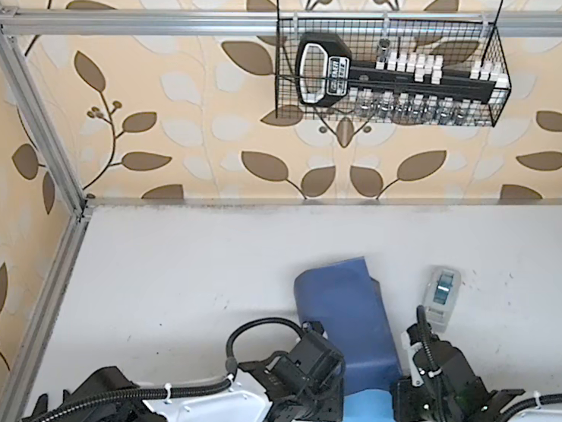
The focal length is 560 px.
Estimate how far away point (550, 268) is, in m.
1.109
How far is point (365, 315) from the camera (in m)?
0.967
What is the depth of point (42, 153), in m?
1.132
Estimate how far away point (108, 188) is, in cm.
124.8
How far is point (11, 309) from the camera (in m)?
1.014
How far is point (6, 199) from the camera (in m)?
0.984
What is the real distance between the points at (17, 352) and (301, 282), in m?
0.555
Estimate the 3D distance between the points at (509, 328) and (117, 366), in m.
0.751
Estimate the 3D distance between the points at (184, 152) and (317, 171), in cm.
28.2
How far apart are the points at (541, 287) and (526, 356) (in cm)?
16.8
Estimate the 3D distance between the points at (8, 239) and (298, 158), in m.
0.576
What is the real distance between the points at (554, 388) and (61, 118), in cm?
104.5
